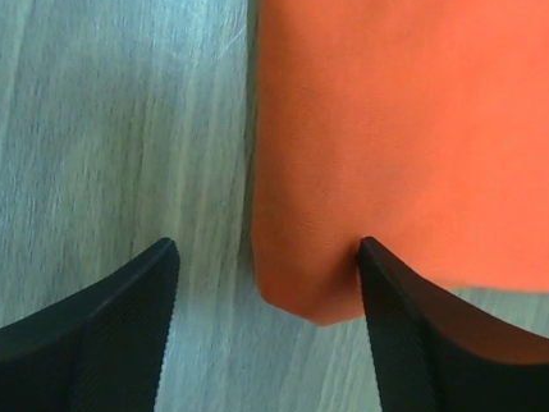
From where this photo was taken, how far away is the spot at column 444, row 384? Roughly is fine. That's 7 cm.
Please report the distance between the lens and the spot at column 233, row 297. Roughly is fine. Maybe 17 cm.
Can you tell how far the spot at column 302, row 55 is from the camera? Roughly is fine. I'd say 15 cm.
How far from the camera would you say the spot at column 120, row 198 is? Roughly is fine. Close to 15 cm.
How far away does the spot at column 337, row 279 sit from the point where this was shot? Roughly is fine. 16 cm, roughly.
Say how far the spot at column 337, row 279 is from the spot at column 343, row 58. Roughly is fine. It comes to 7 cm.
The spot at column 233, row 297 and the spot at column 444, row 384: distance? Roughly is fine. I'd say 11 cm.
